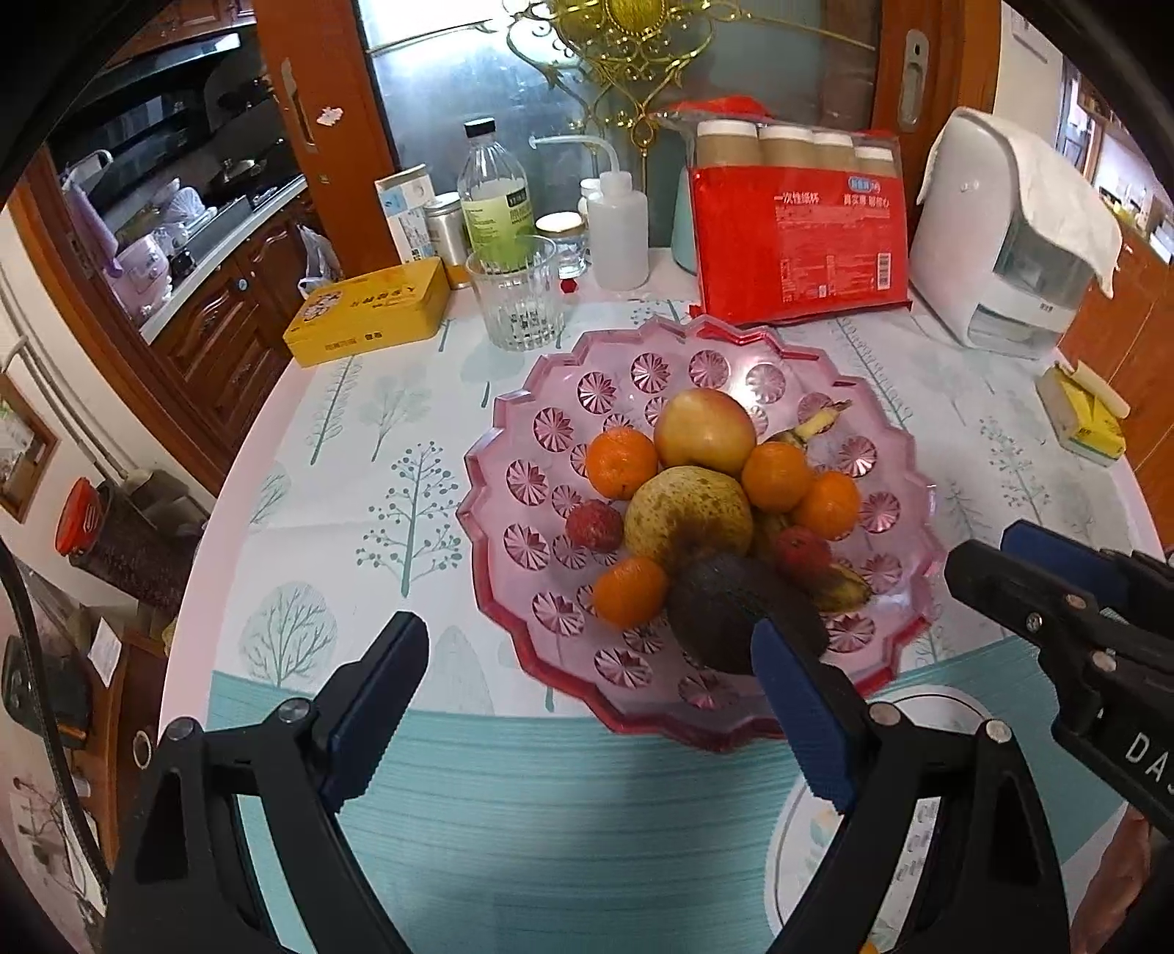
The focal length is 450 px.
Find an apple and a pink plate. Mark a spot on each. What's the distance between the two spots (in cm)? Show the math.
Apple: pixel (703, 428), depth ~ 25.1 cm
Pink plate: pixel (532, 577), depth ~ 23.3 cm
Gap in the image plane ~ 12.5 cm
Depth gap = 25.1 - 23.3 = 1.8 cm
Total distance = sqrt(gap in the image plane**2 + depth gap**2) = sqrt(12.5**2 + 1.8**2) = 12.6 cm
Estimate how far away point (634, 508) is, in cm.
24.5
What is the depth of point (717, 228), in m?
0.325
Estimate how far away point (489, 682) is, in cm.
24.8
